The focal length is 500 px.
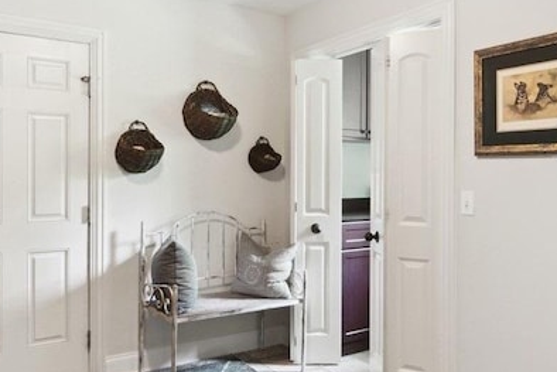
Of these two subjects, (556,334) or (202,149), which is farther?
(202,149)

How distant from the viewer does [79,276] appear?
298 cm

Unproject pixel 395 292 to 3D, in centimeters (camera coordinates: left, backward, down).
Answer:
(-64, -276, 58)

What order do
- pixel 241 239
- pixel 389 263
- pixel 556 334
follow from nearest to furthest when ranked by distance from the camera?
pixel 556 334, pixel 389 263, pixel 241 239

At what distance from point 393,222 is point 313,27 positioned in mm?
1541

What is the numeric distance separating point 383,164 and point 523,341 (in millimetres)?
1135

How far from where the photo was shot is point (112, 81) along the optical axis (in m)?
3.05

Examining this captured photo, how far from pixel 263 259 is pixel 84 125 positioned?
4.58ft

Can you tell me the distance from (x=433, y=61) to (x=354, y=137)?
5.42ft

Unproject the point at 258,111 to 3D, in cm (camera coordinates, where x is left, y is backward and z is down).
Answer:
(15, -363, -55)

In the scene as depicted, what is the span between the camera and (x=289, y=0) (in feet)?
11.2

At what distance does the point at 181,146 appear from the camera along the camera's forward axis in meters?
3.31

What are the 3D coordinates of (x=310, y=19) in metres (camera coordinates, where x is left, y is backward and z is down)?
(-0.22, -3.50, -1.17)

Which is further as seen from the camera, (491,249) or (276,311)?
(276,311)

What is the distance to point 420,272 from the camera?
8.74 feet

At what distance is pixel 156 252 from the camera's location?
9.85ft

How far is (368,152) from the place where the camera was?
448 centimetres

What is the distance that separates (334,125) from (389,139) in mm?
691

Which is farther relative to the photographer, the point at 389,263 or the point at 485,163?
the point at 389,263

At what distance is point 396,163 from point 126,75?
1739 mm

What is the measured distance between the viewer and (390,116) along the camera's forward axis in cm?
275

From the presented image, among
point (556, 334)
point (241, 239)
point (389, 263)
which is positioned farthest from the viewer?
point (241, 239)

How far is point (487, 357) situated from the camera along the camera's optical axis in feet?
7.71
